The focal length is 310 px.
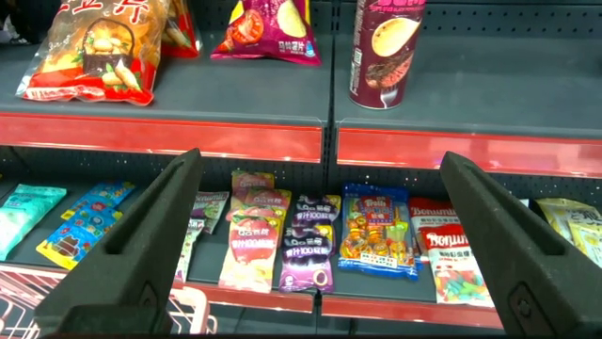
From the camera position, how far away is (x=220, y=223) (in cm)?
73.2

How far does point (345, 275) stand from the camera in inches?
24.88

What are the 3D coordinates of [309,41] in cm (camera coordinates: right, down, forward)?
(1.2, -19.4, 44.5)

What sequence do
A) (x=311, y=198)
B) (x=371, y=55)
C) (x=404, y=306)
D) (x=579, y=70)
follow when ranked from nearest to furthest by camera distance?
(x=371, y=55)
(x=579, y=70)
(x=404, y=306)
(x=311, y=198)

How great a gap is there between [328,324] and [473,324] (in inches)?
17.70

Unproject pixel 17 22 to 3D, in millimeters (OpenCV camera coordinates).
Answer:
(-519, -280, 556)

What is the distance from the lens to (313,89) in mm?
392

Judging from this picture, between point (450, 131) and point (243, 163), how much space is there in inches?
21.75

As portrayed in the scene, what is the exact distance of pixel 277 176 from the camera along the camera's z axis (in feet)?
2.610

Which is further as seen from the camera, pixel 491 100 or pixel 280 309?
pixel 280 309

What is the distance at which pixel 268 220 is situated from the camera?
0.694 metres

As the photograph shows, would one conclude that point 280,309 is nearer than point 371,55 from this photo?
No

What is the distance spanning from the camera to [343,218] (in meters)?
0.699

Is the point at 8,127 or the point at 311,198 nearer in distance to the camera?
the point at 8,127

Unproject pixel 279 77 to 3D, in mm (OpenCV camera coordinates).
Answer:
(-31, -135, 423)

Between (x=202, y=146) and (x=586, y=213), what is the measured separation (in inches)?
35.37

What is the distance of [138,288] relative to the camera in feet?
0.252

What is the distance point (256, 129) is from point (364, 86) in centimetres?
13.1

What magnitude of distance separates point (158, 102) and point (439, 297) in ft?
1.973

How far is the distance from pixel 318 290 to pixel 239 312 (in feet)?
1.467

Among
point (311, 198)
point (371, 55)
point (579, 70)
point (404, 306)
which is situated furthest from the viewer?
point (311, 198)

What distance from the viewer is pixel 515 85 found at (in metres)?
0.397

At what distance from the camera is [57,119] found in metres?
0.370
